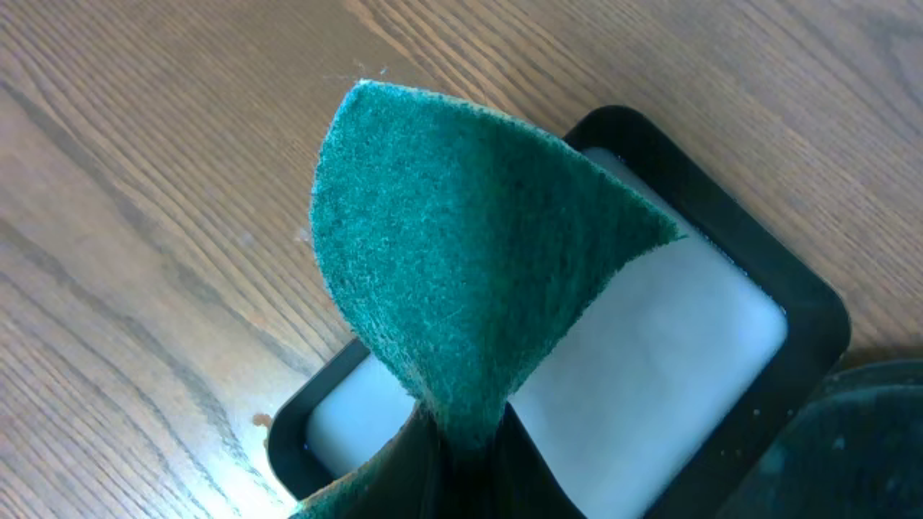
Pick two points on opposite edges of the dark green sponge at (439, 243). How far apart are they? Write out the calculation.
Real size ≈ 4.9 cm
Endpoints: (358, 332), (544, 131)
Size in the image = √((544 − 358)² + (332 − 131)²) = 274 px
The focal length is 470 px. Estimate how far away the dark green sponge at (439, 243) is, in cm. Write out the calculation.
Depth = focal length × real size ÷ size in the image = 470 × 4.9 ÷ 274 = 8.4 cm
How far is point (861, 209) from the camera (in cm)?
30.3
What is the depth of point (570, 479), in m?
0.26
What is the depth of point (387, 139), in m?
0.08
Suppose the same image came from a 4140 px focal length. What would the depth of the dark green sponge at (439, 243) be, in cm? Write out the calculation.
Depth = focal length × real size ÷ size in the image = 4140 × 4.9 ÷ 274 = 74.0 cm
